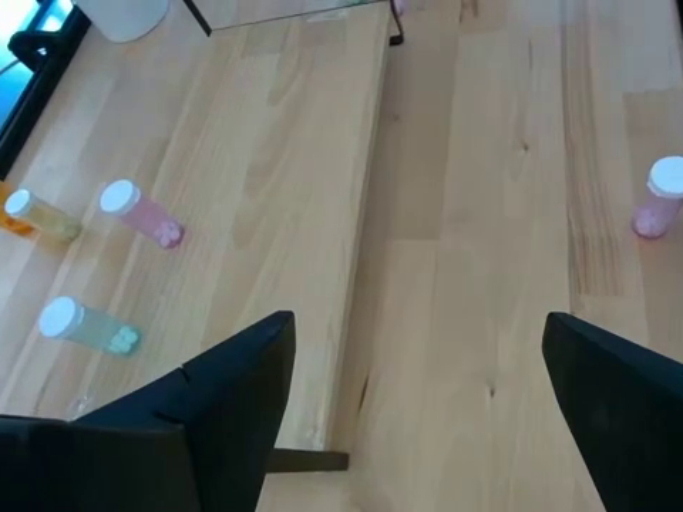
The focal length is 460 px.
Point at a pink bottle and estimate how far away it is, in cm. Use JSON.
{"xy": [123, 201], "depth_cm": 31.9}
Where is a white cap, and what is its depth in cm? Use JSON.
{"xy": [676, 177], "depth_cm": 27.1}
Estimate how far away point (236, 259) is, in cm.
34.7
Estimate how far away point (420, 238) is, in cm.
36.6
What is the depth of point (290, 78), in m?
0.419
